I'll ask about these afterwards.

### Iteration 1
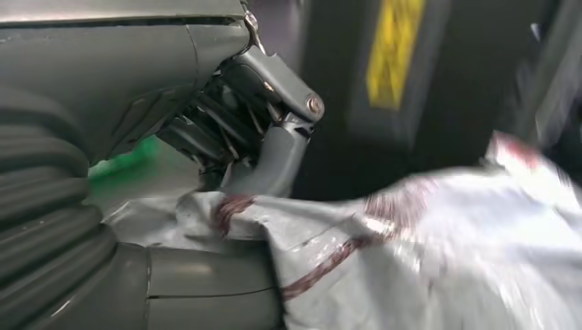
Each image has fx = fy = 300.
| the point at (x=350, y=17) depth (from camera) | 21.4 centimetres. |
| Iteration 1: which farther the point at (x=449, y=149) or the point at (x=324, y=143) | The point at (x=324, y=143). |

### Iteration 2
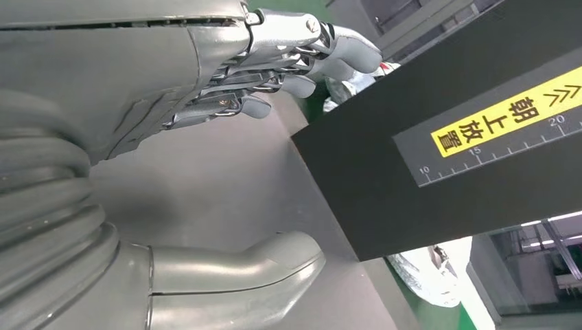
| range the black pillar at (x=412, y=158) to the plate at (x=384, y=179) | 3.3 centimetres. |
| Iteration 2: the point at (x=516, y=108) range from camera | 20.7 centimetres. |
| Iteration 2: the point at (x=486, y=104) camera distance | 21.6 centimetres. |

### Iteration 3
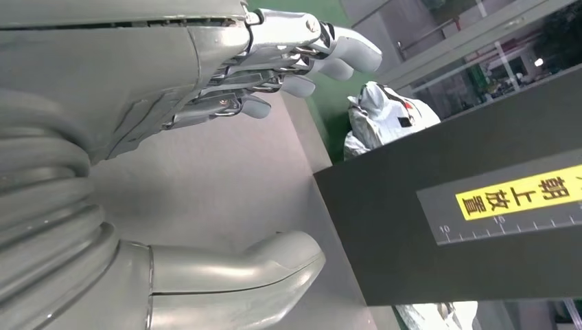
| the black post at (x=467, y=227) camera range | 24.5 centimetres. |
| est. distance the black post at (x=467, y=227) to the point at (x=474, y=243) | 1.4 centimetres. |
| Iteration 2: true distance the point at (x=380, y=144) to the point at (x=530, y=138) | 10.8 centimetres. |

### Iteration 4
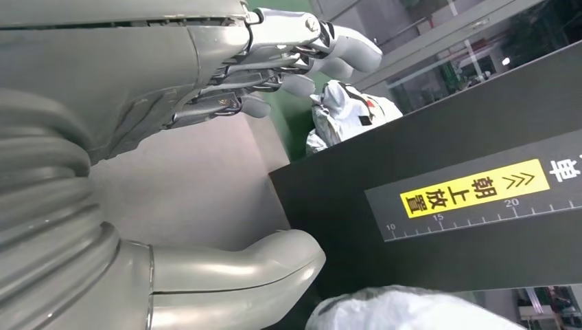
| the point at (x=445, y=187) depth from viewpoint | 23.3 centimetres. |
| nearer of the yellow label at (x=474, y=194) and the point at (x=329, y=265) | The yellow label at (x=474, y=194). |
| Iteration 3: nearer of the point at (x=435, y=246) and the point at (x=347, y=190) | The point at (x=435, y=246). |
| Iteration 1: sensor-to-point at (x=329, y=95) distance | 23.6 centimetres. |
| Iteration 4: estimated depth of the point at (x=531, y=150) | 19.8 centimetres. |
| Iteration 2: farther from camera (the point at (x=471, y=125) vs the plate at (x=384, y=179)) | The plate at (x=384, y=179). |
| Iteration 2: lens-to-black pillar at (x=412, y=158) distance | 25.7 centimetres. |
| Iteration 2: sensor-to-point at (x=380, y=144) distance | 26.9 centimetres. |
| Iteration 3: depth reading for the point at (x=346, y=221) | 31.3 centimetres. |
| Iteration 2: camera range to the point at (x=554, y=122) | 19.8 centimetres. |
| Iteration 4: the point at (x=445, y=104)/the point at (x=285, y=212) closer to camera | The point at (x=445, y=104). |
